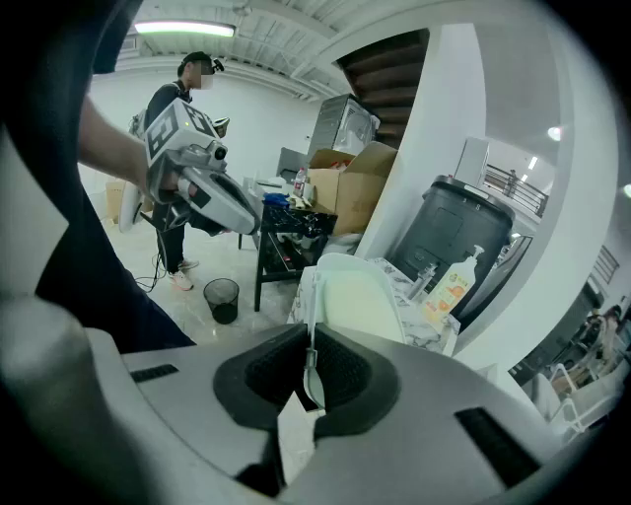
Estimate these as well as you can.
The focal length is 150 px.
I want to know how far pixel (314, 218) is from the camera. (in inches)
35.5 in
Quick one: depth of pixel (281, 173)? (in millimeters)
2794 mm
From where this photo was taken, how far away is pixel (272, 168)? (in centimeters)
278.9 cm
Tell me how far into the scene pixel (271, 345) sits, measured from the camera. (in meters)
0.070 m
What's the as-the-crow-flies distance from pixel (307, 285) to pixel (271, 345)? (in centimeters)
37.7 cm
